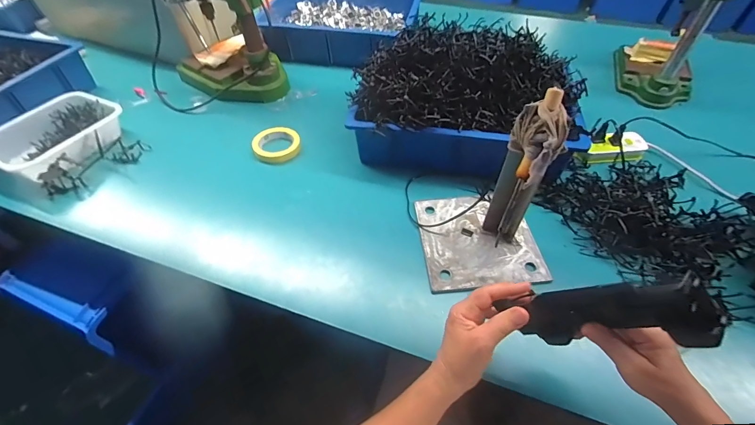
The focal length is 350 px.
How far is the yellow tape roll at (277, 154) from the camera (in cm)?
79.4
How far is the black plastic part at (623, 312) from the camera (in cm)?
36.0
